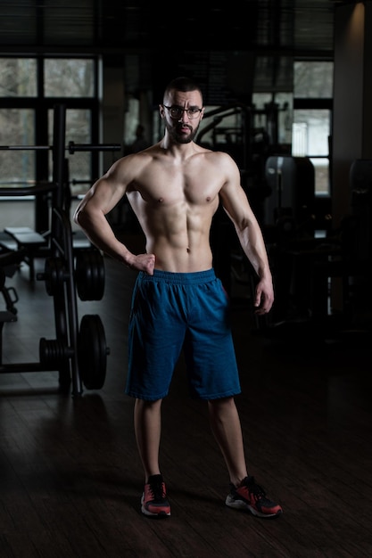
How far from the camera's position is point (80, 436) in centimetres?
389

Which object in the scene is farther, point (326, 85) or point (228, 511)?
point (326, 85)

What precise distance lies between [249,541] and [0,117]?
33.5 ft

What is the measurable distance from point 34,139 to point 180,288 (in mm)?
9715

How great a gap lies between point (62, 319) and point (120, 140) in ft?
24.4

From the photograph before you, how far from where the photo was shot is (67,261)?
451 cm

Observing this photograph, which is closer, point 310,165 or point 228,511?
point 228,511

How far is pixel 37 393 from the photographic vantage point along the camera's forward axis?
4.64 m

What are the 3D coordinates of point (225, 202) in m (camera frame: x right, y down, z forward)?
(0.12, -0.24, 2.98)

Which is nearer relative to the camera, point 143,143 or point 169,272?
point 169,272

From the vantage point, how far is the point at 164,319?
2.90m

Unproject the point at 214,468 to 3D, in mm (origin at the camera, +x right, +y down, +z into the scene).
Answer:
(104, 689, 3463)

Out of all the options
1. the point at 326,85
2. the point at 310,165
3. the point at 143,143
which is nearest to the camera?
the point at 310,165

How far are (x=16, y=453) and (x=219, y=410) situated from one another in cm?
106

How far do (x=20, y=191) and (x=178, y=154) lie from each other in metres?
1.81

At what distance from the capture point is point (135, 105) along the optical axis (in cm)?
1168

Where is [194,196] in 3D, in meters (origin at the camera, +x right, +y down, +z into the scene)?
(0.02, -0.25, 2.87)

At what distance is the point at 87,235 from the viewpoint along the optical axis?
289 centimetres

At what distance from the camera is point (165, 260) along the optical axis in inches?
114

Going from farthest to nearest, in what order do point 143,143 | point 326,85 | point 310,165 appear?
point 326,85
point 143,143
point 310,165

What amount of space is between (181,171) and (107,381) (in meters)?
2.22

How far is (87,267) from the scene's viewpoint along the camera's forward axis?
4426 millimetres

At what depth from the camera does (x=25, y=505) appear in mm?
3092
